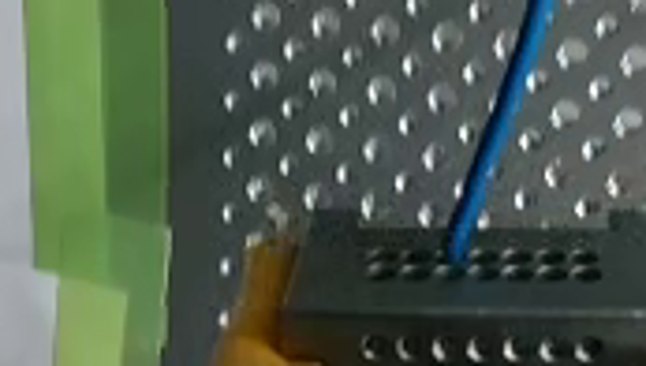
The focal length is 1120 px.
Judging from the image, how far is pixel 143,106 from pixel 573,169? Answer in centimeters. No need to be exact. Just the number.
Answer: 15
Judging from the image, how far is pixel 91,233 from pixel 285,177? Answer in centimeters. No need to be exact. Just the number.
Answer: 8
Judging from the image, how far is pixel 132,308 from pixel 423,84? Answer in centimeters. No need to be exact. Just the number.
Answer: 14
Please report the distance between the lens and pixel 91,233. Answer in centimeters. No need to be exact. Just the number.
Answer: 41
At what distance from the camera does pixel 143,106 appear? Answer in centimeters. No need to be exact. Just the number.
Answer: 39
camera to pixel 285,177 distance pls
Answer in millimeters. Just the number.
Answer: 381
